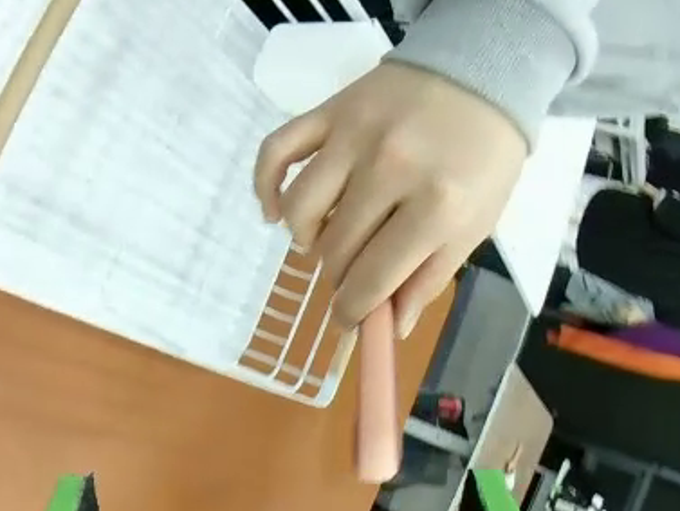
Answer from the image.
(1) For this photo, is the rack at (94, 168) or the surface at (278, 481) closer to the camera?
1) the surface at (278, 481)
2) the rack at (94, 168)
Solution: 2)
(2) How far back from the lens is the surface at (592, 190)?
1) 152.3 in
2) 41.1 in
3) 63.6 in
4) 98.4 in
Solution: 4)
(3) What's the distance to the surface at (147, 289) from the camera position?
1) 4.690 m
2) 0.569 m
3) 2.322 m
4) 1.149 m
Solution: 2)
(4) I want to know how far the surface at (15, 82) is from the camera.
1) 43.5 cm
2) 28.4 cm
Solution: 2)
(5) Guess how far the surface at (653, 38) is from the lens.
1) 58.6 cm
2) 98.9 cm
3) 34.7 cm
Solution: 1)
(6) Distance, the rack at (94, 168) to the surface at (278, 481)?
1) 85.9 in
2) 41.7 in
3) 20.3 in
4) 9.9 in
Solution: 3)
